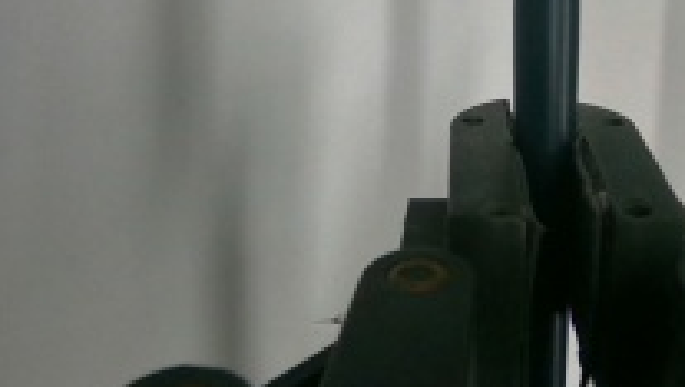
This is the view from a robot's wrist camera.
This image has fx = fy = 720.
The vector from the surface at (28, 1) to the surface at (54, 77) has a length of 0.4 in.
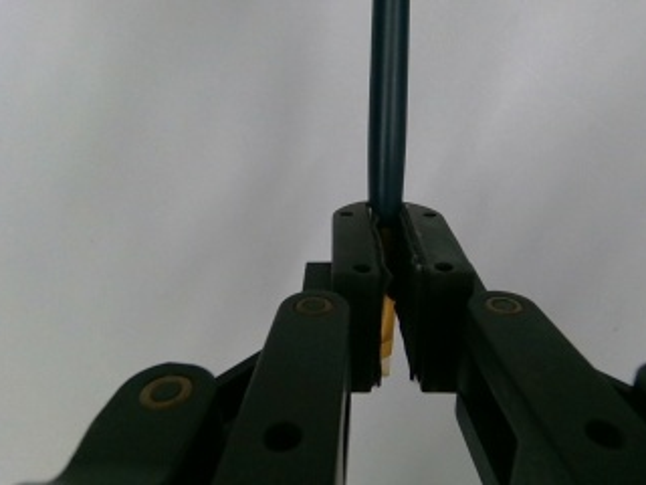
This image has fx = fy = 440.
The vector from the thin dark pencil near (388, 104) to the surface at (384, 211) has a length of 0.9 in.
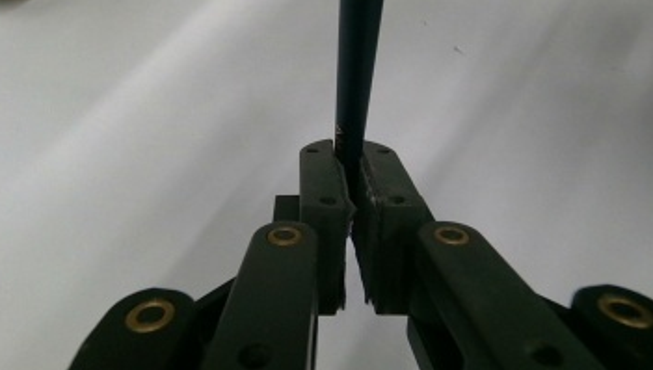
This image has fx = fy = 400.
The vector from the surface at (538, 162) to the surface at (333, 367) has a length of 4.5 in.
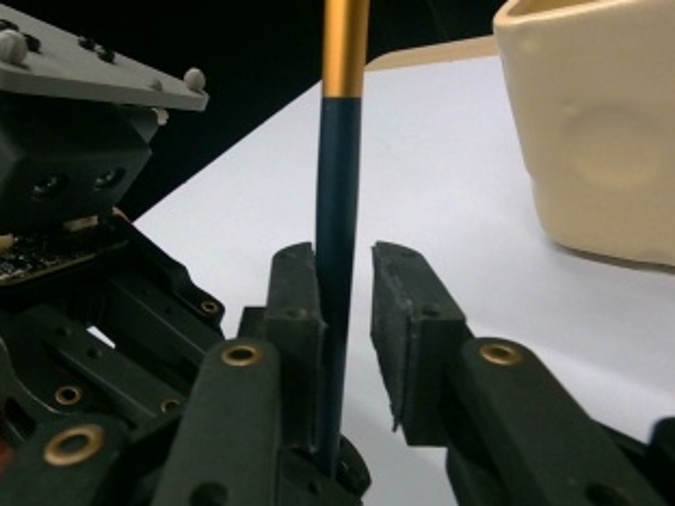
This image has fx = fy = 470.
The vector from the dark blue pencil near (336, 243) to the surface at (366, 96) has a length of 16.9 in.
